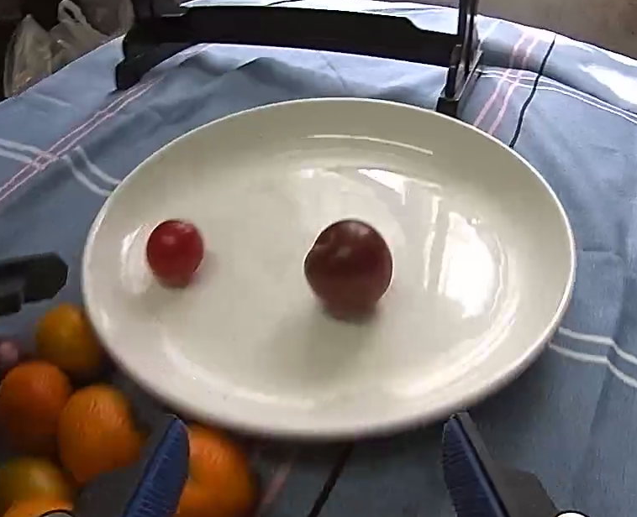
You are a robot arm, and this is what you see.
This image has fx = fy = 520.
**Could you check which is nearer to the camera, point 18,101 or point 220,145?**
Point 220,145 is closer.

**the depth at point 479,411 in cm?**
20.9 cm.

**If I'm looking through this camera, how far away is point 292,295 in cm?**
It's roughly 26.0 cm from the lens.

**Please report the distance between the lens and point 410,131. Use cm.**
About 33.9 cm.

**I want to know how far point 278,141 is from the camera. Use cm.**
Point 278,141 sits about 35.0 cm away.

